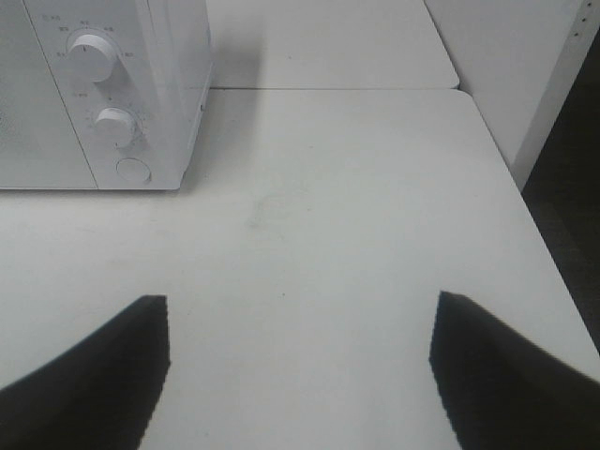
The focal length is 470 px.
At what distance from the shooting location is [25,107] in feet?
1.519

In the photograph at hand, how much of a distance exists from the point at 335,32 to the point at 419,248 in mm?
514

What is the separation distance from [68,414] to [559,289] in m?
0.498

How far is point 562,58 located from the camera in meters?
0.507

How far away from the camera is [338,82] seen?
2.428ft

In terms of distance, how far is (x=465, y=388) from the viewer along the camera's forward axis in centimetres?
10.2

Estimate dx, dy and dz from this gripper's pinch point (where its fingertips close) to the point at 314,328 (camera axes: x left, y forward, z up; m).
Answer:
(-0.014, 0.314, -0.082)

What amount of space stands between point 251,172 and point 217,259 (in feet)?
0.457

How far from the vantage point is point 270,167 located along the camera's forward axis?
0.596 metres

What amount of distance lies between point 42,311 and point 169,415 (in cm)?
16.7

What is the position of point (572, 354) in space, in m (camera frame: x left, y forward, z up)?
(-0.243, 0.421, -0.132)

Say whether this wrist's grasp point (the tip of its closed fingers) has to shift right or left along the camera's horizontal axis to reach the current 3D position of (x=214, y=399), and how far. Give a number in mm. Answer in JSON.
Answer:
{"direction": "left", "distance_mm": 71}

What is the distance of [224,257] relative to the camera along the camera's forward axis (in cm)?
49.2

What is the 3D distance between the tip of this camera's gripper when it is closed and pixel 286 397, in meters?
0.298

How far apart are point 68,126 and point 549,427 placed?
50.2cm

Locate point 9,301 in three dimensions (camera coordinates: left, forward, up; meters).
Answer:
(0.278, 0.453, -0.091)

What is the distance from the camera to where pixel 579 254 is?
1416mm

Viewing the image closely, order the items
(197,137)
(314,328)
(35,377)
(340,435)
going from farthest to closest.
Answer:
1. (197,137)
2. (314,328)
3. (340,435)
4. (35,377)

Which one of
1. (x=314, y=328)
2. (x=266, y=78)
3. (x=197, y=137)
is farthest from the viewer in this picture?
(x=266, y=78)

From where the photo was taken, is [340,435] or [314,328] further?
[314,328]

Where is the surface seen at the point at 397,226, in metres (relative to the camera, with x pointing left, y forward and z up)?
(-0.111, 0.528, -0.022)

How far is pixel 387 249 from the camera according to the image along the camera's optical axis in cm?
50.2

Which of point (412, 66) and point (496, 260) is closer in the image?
point (496, 260)

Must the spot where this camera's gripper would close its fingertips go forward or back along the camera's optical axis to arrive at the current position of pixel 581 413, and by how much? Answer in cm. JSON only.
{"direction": "back", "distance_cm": 5.3}

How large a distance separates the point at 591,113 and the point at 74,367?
2.283 m

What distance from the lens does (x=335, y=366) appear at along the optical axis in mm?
409

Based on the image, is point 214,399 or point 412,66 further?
point 412,66
